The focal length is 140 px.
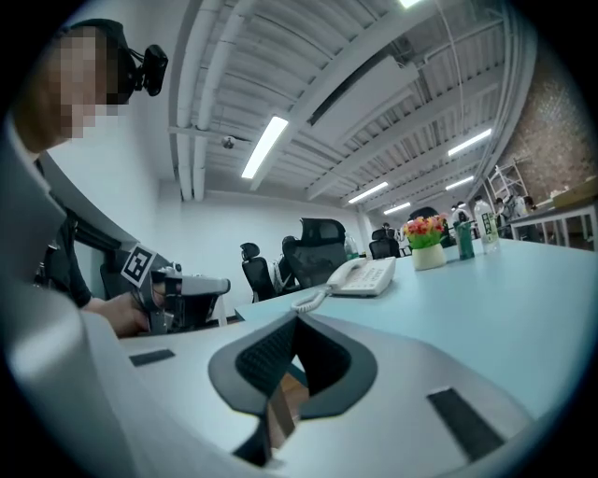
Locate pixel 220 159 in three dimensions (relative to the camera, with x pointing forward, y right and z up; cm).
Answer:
(217.2, -142.9, 143.9)

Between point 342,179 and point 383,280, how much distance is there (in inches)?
145.30

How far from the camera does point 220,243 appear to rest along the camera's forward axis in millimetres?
2417

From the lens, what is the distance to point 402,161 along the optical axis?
3040 mm

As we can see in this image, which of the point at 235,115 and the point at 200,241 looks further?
the point at 200,241

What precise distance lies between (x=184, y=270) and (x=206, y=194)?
4.878ft

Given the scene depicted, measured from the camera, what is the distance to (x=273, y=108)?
5.009ft

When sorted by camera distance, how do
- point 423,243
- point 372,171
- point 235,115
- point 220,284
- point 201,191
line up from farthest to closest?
point 372,171 → point 201,191 → point 235,115 → point 423,243 → point 220,284

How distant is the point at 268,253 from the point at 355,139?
2.873 metres

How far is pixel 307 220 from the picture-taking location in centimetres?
76.1

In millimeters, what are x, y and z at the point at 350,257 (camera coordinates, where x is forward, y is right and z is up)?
(638, 240, -89)

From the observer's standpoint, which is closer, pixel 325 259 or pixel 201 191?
pixel 325 259

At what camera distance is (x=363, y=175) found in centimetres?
352.8

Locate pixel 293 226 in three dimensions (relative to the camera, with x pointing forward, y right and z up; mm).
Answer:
(3340, -141, 284)

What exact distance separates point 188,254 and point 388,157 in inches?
186.37

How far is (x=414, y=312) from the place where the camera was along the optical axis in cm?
17.2

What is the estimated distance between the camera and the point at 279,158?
251.5 cm

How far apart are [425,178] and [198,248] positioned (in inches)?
239.33

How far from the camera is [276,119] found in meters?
1.209

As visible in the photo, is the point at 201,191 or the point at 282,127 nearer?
the point at 282,127

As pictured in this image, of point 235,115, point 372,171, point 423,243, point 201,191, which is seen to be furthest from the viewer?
point 372,171

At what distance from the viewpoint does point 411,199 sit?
4051 mm

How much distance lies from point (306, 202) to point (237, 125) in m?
2.421
